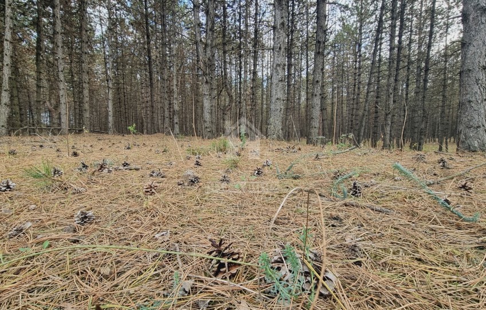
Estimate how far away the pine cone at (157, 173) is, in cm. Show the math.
Endpoints: (148, 173), (165, 175)
Actual size ≈ 20.1 cm
Apparent size = sqrt((165 - 148)^2 + (175 - 173)^2) = 17 px
Focal length ≈ 200 px
Distance = focal length * actual size / apparent size = 200 * 20.1 / 17 = 236.5 cm
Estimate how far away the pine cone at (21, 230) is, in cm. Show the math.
Endpoints: (7, 235), (31, 223)
Actual size ≈ 16.8 cm
Apparent size = sqrt((31 - 7)^2 + (235 - 223)^2) = 27 px
Distance = focal length * actual size / apparent size = 200 * 16.8 / 27 = 124.4 cm
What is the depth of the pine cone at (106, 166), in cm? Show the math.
Endpoints: (97, 169), (113, 169)
Actual size ≈ 20.5 cm
Apparent size = 113 - 97 = 16 px
Distance = focal length * actual size / apparent size = 200 * 20.5 / 16 = 256.2 cm
